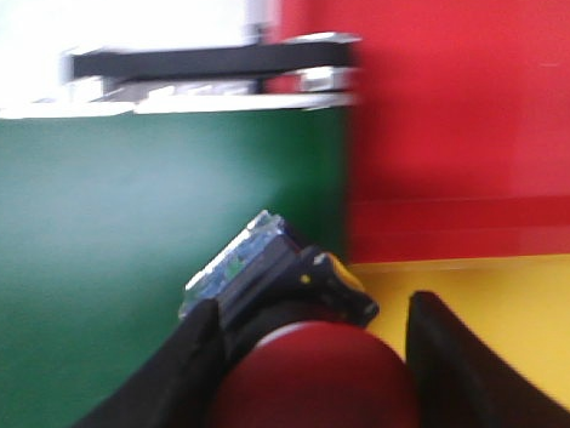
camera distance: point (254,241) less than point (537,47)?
yes
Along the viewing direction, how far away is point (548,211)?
28.0 centimetres
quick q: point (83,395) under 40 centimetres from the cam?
yes
